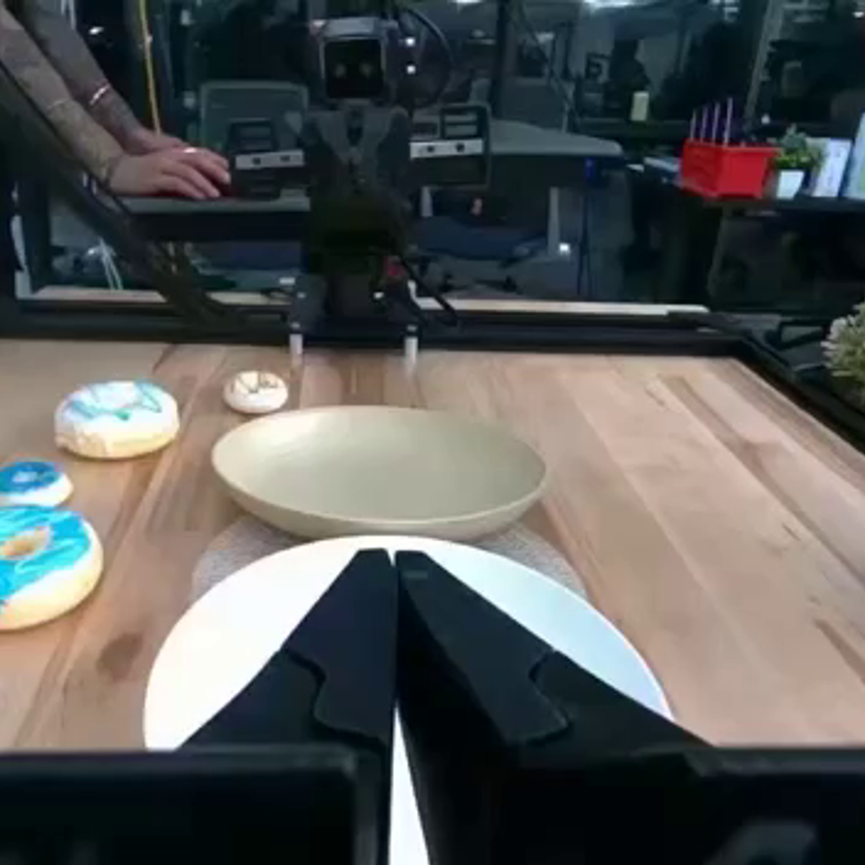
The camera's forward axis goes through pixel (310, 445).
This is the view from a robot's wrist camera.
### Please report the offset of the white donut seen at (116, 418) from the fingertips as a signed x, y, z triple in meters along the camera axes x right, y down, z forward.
(-0.148, -0.037, 0.421)

